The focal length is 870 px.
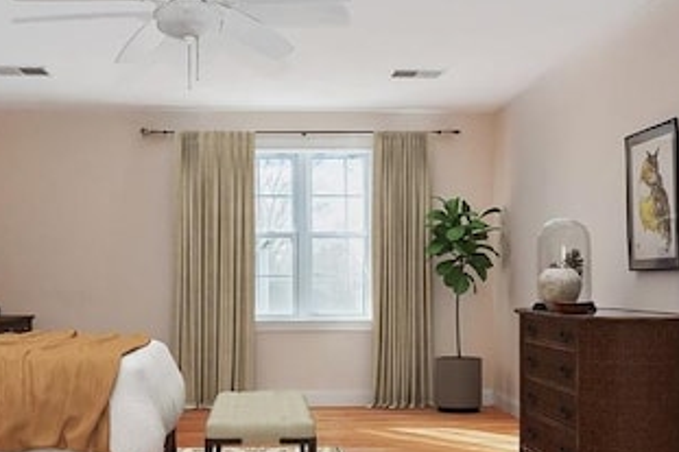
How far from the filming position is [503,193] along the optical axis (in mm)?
7583

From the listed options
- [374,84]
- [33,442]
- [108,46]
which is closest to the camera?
[33,442]

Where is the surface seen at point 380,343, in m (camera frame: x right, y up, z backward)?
(0.34, -1.01, -7.50)

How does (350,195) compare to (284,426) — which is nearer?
(284,426)

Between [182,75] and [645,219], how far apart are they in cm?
328

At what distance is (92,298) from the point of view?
7.28 metres

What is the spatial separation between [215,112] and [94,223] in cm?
140

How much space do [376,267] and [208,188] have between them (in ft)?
5.18

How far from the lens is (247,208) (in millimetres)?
7423

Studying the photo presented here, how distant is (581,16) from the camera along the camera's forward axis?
204 inches

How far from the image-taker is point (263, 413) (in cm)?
396

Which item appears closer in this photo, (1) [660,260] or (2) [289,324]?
(1) [660,260]

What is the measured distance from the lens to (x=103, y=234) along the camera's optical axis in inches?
288

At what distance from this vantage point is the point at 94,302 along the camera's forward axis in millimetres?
7279

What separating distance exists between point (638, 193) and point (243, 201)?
11.5ft

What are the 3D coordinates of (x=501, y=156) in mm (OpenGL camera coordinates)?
(1321, 564, -7682)

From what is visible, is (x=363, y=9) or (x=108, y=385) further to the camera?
(x=363, y=9)

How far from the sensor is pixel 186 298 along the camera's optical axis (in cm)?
728

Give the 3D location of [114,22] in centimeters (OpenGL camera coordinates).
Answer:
(-125, 112, -486)

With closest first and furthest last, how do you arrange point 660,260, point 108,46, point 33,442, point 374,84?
point 33,442, point 660,260, point 108,46, point 374,84

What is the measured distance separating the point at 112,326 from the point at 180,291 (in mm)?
666

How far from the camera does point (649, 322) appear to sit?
3.98 meters

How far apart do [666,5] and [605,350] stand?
1.84m
